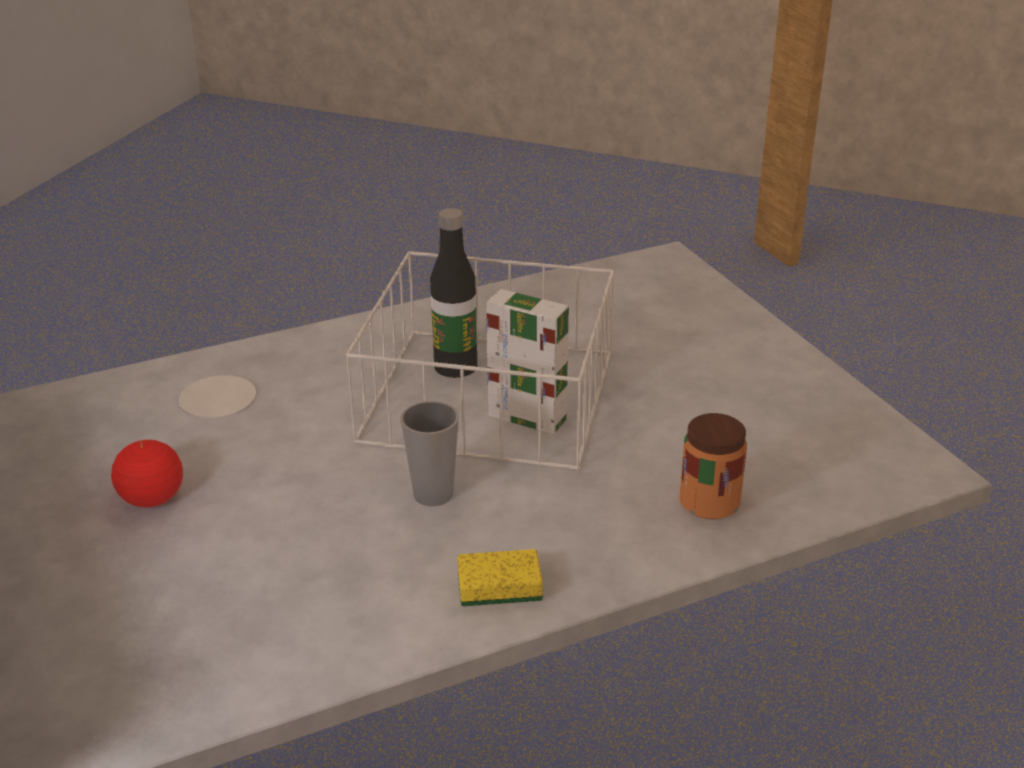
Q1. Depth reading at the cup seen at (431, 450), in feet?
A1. Maybe 4.8 feet.

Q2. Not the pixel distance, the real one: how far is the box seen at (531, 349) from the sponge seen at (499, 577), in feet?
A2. ~1.1 feet

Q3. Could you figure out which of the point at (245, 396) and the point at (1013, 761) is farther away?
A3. The point at (1013, 761) is deeper.

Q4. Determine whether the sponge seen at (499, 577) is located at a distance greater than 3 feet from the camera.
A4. Yes.

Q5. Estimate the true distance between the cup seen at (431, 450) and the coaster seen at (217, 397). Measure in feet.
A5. I get 1.3 feet.

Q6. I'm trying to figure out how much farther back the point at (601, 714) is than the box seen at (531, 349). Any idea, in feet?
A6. The gap is 2.6 feet.

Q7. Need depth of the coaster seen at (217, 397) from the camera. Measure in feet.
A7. Approximately 5.6 feet.

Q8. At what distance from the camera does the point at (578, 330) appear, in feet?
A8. Depth: 6.0 feet.

